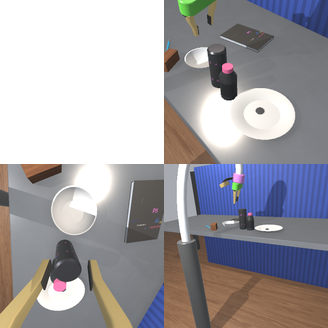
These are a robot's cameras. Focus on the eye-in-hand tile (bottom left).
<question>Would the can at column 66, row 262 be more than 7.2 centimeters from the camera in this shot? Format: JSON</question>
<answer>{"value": true}</answer>
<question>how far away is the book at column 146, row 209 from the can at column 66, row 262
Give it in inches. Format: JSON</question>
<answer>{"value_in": 12.0}</answer>
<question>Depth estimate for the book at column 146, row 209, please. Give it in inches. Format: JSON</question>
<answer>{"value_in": 11.7}</answer>
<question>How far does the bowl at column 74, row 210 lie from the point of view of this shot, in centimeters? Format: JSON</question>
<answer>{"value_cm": 25.4}</answer>
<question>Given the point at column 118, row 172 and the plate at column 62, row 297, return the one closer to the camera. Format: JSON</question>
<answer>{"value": "point at column 118, row 172"}</answer>
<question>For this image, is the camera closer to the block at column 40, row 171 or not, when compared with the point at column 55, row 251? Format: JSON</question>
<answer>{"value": true}</answer>
